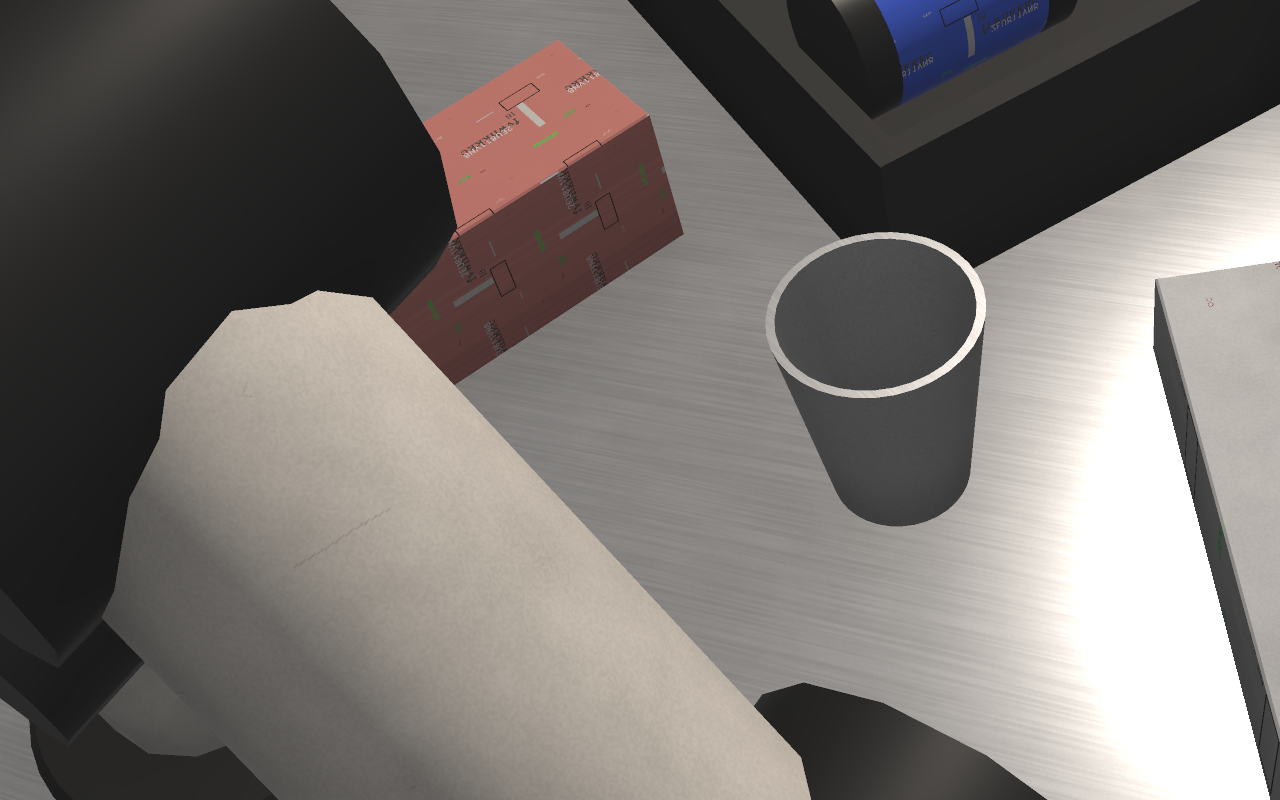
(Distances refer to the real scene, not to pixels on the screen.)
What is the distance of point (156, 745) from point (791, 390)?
0.238 metres

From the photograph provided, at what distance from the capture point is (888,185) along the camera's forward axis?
23.16 inches

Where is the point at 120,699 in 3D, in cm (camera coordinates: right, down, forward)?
(-16.2, 9.4, 51.1)

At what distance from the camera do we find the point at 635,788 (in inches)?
11.69

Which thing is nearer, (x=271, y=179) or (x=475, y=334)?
(x=271, y=179)

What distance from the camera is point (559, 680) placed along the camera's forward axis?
0.296m

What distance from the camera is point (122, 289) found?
274 mm

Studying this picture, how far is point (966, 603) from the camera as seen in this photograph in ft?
1.801

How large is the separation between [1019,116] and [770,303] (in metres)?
0.133

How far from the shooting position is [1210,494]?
0.515 meters

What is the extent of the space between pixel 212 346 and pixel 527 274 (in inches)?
14.42

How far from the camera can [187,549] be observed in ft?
0.939

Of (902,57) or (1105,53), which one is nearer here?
(1105,53)

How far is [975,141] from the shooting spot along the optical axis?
0.593m

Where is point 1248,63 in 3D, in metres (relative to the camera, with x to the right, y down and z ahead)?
(0.236, -0.130, 0.634)

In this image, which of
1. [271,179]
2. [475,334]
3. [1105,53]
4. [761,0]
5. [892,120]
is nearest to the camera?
[271,179]

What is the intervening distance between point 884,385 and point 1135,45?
156 mm

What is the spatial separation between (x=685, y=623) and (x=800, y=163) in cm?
20.6

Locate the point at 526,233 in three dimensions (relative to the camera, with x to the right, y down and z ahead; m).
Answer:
(-0.044, -0.065, 0.637)

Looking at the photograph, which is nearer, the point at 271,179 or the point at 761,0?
the point at 271,179

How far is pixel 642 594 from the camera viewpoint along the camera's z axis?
325 millimetres

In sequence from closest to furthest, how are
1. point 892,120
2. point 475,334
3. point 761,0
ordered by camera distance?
point 475,334 → point 892,120 → point 761,0

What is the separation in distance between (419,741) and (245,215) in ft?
0.321
